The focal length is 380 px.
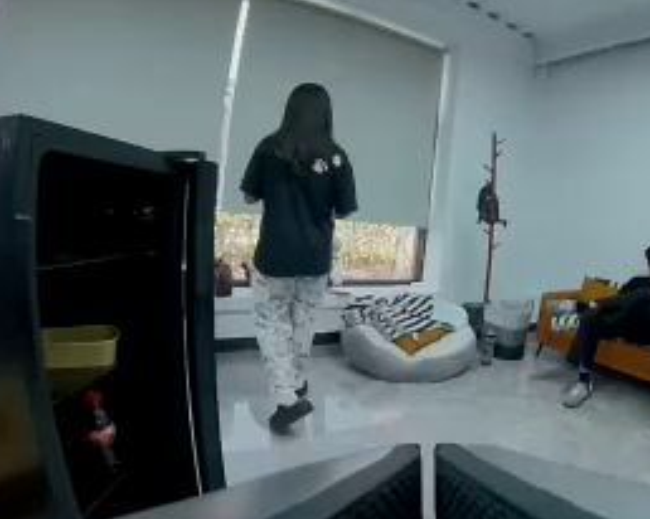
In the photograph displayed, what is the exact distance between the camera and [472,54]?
9.771ft

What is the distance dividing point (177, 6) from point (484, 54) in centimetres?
255.4

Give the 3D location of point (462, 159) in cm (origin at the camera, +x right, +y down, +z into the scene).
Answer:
(116.4, -88.4, 309.4)

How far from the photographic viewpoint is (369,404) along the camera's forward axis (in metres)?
1.941

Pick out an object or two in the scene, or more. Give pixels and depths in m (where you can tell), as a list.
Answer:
- person stands (298, 245): 1.640 m
- sofa (638, 359): 1.731 m
- red-capped bottle (99, 432): 0.660 m
- yellow container (79, 348)

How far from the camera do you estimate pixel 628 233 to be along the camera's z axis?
2388 mm

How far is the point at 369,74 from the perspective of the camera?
2864 mm

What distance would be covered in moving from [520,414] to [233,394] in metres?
1.542

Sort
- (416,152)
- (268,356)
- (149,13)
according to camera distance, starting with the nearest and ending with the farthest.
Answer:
1. (268,356)
2. (149,13)
3. (416,152)

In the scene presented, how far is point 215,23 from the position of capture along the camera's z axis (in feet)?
8.063

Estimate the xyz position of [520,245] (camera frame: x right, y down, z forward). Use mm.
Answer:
(1881, -140, 3358)

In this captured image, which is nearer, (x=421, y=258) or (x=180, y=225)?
(x=180, y=225)

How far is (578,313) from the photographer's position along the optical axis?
1.913 m

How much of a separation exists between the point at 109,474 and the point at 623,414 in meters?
2.315

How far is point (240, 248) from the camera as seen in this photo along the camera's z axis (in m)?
2.779

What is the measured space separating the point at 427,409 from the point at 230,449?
987mm

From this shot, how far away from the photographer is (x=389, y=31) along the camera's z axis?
2.857m

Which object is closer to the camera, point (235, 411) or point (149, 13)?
point (235, 411)
